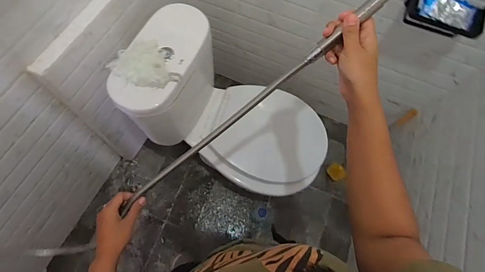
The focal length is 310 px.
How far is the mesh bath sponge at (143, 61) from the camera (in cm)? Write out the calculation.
Edge pixels: (112, 73), (177, 73)
Real size ≈ 17.5 cm
Size in the image = 177 − 112 = 65 px
Distance from the camera = focal length × real size ÷ size in the image = 310 × 17.5 ÷ 65 = 83.5 cm
